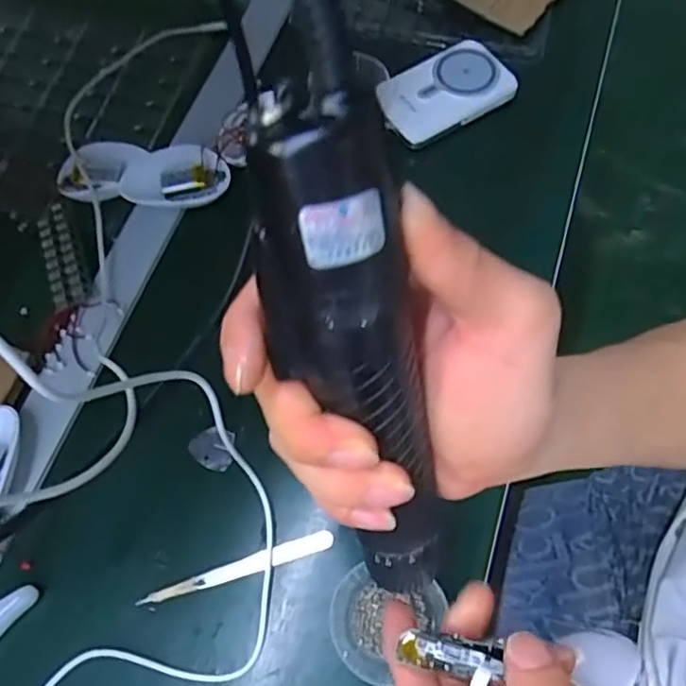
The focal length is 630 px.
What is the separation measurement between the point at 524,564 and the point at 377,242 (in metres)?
0.449

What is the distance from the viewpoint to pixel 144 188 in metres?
0.505

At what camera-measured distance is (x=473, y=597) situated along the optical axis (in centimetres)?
27.7

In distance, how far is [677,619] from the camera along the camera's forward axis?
16.90 inches

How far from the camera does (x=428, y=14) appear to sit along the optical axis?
613 mm

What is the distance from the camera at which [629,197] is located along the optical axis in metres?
1.367

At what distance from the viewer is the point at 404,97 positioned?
1.741ft

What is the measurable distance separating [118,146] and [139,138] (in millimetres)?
43

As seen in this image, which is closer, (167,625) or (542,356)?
(542,356)

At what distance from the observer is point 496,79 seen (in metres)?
0.533

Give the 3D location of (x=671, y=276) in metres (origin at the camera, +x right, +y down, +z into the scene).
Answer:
(0.622, -0.126, 1.198)

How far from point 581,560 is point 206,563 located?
0.312 meters

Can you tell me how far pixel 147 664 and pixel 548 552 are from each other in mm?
328

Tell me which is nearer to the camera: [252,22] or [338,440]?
[338,440]

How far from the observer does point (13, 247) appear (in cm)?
52.7

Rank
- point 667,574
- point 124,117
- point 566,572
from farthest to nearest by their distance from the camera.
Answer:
point 124,117, point 566,572, point 667,574

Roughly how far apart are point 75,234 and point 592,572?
1.647 ft

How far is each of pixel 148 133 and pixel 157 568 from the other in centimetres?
37.1

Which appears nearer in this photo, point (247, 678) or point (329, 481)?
point (329, 481)

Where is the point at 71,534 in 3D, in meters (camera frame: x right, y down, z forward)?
(-0.178, 0.125, 0.414)

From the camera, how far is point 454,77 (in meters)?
0.538

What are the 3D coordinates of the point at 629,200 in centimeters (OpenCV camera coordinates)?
(62.0, -30.7, 136.6)

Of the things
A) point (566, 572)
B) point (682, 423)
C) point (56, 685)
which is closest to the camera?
point (682, 423)
